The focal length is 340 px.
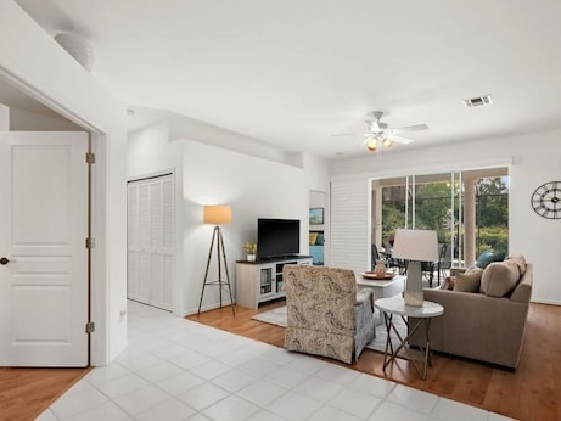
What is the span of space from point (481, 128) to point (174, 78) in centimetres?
457

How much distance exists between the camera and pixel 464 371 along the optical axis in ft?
9.22

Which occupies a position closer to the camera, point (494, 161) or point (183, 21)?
point (183, 21)

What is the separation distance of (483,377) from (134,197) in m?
5.28

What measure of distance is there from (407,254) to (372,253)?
440 centimetres

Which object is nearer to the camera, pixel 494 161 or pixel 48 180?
pixel 48 180

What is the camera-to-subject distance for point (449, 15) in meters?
2.54

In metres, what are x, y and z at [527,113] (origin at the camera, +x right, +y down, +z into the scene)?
(3.36, -1.30, 4.60)

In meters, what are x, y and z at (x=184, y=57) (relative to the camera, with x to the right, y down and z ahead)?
(-0.89, -1.41, 3.22)

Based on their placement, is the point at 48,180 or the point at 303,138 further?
the point at 303,138

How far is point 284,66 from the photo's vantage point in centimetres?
336

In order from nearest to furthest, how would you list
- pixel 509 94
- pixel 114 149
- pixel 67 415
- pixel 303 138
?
pixel 67 415, pixel 114 149, pixel 509 94, pixel 303 138

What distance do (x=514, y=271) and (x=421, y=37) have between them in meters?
2.21

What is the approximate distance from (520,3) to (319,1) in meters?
1.39

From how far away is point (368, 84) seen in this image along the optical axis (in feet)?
12.3

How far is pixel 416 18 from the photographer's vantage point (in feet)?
8.49

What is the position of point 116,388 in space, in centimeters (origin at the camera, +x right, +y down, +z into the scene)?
(-126, 137, 252)

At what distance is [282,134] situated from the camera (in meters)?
5.83

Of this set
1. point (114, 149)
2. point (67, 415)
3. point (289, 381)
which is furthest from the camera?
point (114, 149)

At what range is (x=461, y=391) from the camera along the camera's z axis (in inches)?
97.0

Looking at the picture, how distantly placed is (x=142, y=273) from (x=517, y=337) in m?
4.96

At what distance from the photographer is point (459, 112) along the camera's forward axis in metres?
4.59

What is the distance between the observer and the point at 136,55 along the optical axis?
3176mm
